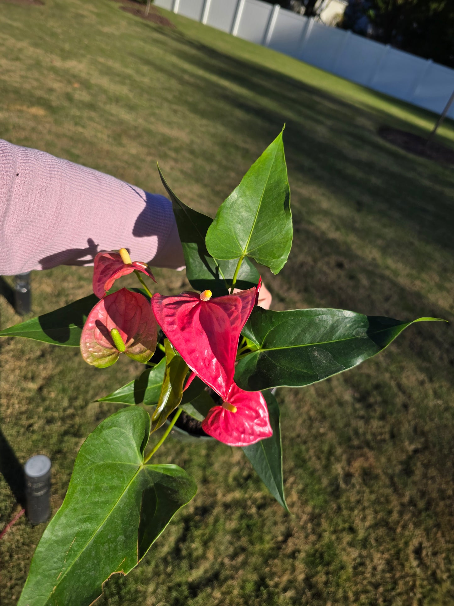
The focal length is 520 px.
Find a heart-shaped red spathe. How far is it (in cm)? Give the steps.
Location: (206, 331)
Edges: (181, 292), (232, 380)
Span in pixels = sqrt((232 - 181)^2 + (380 - 292)^2) = 102 px
Real span ≈ 7.6 cm
Depth = focal length * real span / span in pixels = 520 * 7.6 / 102 = 38.7 cm
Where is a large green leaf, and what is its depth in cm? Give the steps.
Location: (311, 345)
Edges: (238, 363), (436, 319)
Span in pixels = sqrt((436 - 238)^2 + (363 - 319)^2) = 203 px
Real span ≈ 16.7 cm
Depth = focal length * real span / span in pixels = 520 * 16.7 / 203 = 42.8 cm
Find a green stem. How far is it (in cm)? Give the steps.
Location: (165, 434)
Edges: (144, 463), (182, 408)
Span in pixels = sqrt((182 - 144)^2 + (463 - 408)^2) = 67 px
Real span ≈ 6.3 cm
Depth = focal length * real span / span in pixels = 520 * 6.3 / 67 = 48.9 cm
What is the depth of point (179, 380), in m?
0.451
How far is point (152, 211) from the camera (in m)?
0.587
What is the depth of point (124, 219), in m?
0.570
